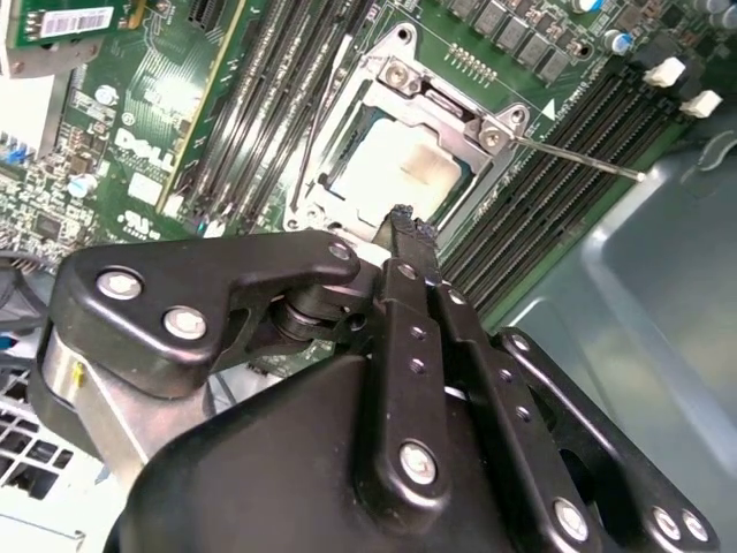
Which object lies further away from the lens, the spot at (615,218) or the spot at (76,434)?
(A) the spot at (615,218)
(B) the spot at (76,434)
A
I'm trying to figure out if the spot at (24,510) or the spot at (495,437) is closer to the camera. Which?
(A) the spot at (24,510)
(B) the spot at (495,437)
B
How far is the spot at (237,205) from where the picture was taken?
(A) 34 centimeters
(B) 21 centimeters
B
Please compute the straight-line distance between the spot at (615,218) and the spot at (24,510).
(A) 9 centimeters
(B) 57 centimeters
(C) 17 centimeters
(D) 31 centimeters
D
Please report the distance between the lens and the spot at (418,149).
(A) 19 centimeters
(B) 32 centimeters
A
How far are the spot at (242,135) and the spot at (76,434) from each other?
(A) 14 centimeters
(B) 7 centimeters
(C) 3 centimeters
A
